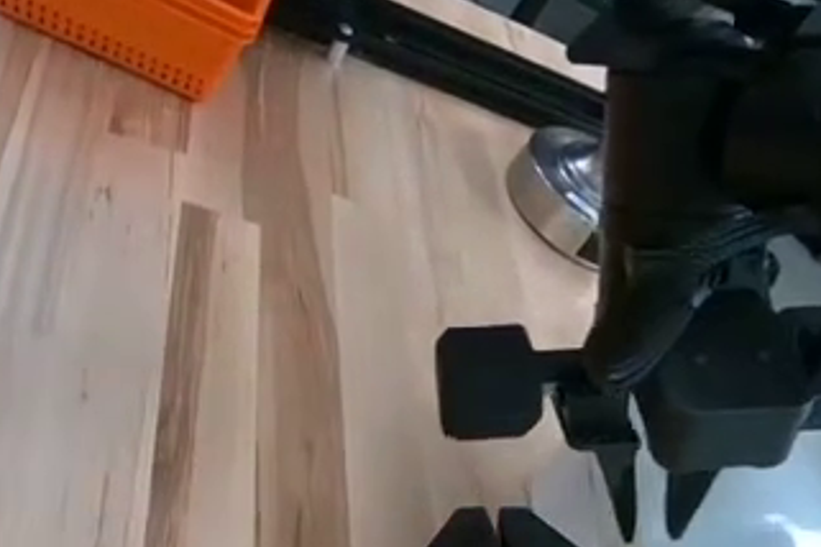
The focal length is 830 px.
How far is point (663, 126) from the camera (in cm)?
28.9
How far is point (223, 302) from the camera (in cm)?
41.7
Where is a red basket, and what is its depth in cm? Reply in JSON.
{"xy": [154, 1], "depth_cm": 45.3}
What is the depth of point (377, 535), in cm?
37.5
